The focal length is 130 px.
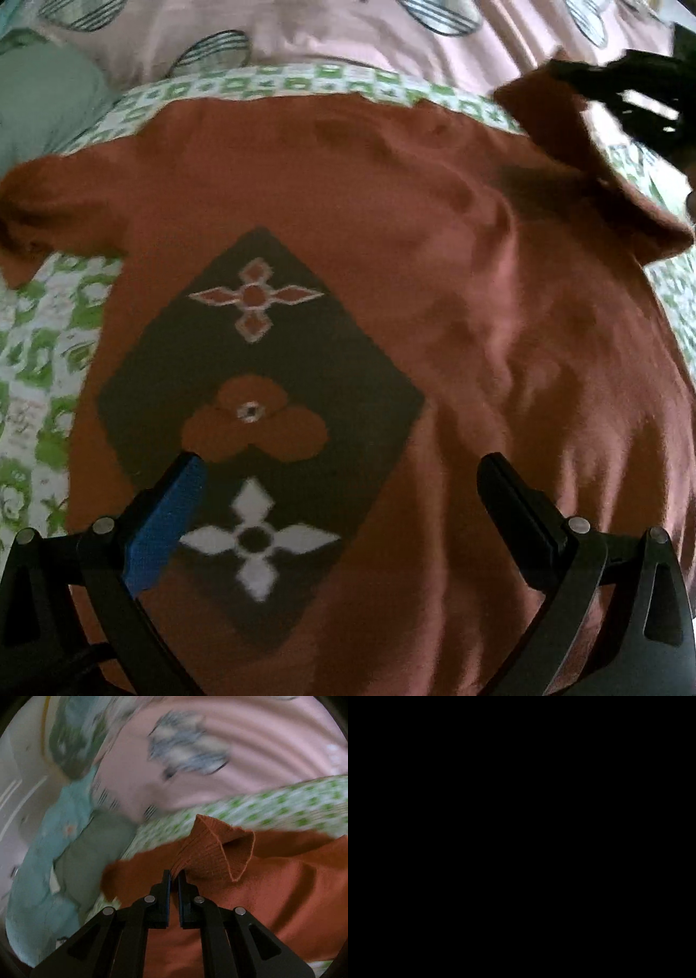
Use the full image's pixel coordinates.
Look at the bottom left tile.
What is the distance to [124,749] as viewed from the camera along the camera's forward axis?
0.343m

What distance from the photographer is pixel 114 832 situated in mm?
624

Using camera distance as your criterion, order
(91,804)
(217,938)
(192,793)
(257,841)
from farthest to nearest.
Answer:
(91,804)
(192,793)
(257,841)
(217,938)

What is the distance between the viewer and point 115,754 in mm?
383

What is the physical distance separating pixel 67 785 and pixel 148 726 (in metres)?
0.760

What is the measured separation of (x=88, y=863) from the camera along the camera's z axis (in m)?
0.540

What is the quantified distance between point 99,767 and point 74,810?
31.3cm

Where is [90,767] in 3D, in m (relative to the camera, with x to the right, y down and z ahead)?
(-0.644, -0.559, 0.786)

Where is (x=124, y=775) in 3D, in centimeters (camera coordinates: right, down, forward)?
(-17.1, -22.9, 41.6)

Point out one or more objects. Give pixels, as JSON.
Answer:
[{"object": "light blue fabric", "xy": [43, 860]}]

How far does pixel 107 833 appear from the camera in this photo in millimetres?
616

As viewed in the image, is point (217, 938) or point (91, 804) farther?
point (91, 804)

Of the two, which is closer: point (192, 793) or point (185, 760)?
point (185, 760)

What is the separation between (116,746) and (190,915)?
517mm

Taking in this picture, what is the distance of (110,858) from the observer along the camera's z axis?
23.52 inches

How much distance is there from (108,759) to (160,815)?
12.69 inches

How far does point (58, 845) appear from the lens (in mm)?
532

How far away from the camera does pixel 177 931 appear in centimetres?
23.0
